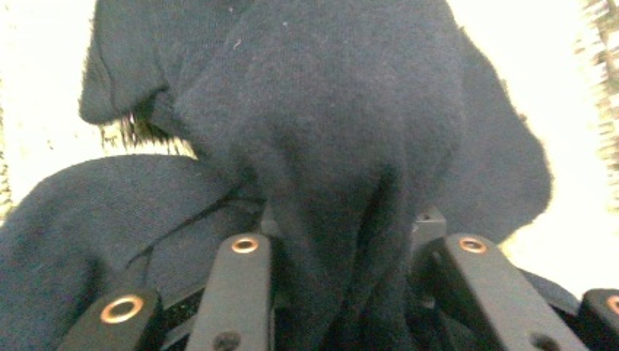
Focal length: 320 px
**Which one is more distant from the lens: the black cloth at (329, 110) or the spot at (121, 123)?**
The farther one is the spot at (121, 123).

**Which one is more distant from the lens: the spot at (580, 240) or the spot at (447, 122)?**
The farther one is the spot at (580, 240).

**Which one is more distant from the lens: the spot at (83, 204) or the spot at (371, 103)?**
The farther one is the spot at (83, 204).

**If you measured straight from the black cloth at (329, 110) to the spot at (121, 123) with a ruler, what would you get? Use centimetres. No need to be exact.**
Best guess: 7 cm.

